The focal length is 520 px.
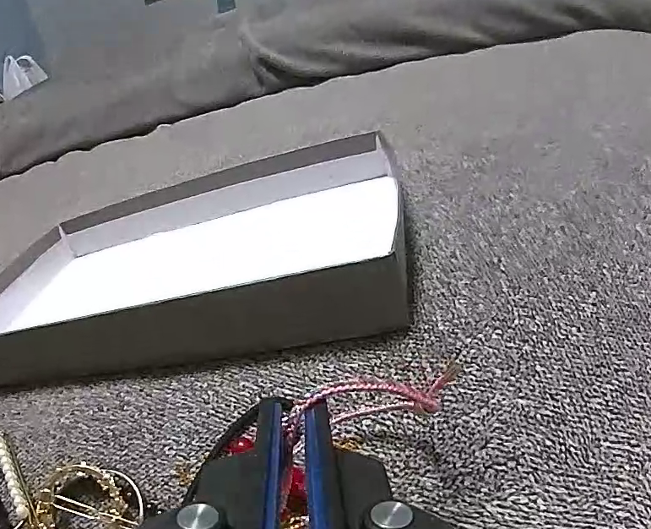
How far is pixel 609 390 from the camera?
168 mm

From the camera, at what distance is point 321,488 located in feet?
0.29

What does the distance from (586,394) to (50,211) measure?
663mm

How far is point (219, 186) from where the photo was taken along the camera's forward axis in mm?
397

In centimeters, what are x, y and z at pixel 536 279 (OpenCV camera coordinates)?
(9.6, 0.6, 22.2)

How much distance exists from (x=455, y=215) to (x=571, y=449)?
167 millimetres

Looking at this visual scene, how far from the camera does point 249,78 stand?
2.747 ft

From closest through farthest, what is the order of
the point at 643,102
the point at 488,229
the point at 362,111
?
1. the point at 488,229
2. the point at 643,102
3. the point at 362,111

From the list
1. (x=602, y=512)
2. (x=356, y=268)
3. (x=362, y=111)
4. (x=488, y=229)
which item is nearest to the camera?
(x=602, y=512)

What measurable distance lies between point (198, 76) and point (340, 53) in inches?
10.35

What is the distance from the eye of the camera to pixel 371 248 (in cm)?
29.2

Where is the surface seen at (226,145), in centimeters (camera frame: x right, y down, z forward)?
(-11.9, -14.6, 61.6)

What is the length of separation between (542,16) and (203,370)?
2.462ft

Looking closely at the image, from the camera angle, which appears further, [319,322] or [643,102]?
[643,102]

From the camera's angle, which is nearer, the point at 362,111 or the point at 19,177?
the point at 362,111

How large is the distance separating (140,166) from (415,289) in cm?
53.1

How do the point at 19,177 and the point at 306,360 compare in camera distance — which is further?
the point at 19,177

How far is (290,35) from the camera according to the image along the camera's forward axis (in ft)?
2.69

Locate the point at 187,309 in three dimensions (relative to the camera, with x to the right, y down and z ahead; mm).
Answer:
(-60, 19, 220)

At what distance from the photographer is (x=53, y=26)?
88.59 inches

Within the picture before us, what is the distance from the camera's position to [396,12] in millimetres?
768

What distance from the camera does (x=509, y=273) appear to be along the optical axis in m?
0.23

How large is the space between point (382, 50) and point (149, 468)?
73.4 centimetres
